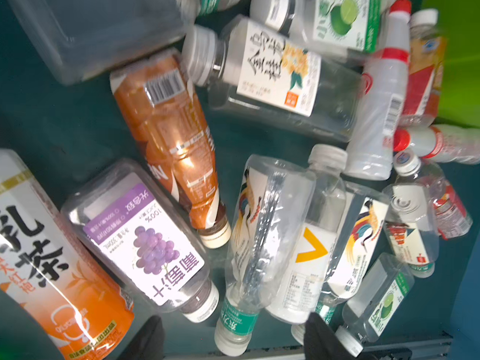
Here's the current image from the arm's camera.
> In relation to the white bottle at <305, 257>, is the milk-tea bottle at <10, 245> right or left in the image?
Left
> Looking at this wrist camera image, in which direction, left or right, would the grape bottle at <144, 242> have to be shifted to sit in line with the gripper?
Right
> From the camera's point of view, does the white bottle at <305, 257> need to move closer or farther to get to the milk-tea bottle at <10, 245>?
Closer
